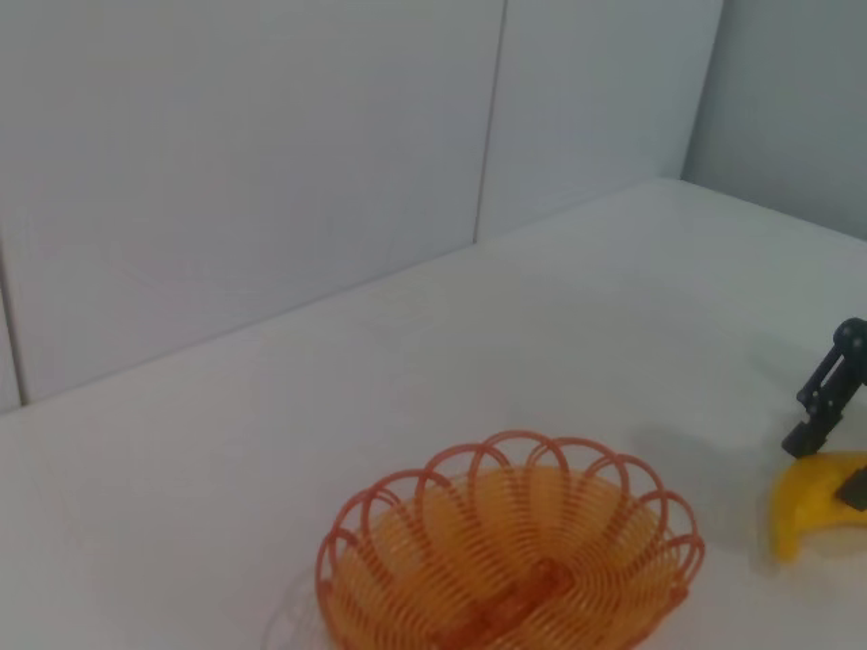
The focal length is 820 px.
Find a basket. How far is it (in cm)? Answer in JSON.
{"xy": [516, 550], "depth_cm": 38.1}
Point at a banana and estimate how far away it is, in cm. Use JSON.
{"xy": [809, 504], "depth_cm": 42.6}
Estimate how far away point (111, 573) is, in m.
0.37
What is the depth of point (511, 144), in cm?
70.3
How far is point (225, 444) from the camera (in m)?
0.46
